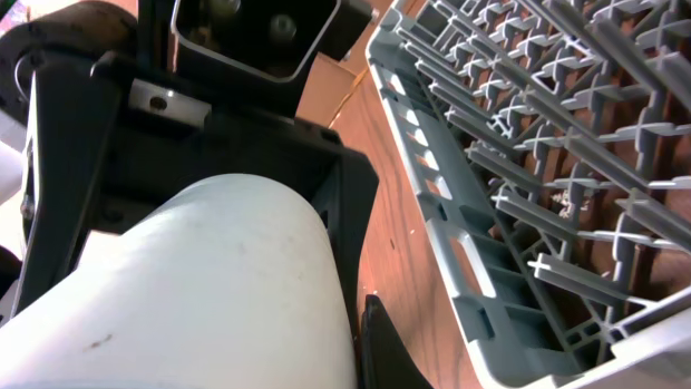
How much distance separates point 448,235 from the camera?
26.9 centimetres

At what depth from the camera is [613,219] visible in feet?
0.829

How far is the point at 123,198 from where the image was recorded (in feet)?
0.451

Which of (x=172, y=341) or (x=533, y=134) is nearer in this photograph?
(x=172, y=341)

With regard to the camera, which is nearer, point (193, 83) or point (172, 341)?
point (172, 341)

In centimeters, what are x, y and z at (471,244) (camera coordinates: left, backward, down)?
(-9.7, -27.6, 3.8)

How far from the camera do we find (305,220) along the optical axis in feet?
0.357

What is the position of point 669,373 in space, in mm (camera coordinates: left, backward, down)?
(-140, -154, 77)

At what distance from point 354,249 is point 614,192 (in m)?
0.230

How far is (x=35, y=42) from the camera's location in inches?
6.44

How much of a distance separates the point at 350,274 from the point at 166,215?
59mm

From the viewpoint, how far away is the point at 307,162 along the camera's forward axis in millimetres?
147

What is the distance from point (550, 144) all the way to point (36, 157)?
1.080ft

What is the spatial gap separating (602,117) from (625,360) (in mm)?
210

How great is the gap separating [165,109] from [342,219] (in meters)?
0.074

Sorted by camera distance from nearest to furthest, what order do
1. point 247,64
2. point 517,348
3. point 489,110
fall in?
point 247,64 < point 517,348 < point 489,110

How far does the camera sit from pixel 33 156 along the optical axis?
0.093 metres

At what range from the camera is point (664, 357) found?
153 millimetres

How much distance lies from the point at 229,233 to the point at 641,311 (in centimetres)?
24.4

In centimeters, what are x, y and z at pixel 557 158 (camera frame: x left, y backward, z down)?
(-17.9, -30.2, -3.0)

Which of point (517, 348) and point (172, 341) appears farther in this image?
point (517, 348)

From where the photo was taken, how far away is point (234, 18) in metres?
0.119

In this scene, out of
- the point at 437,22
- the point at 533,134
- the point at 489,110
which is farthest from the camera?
the point at 437,22
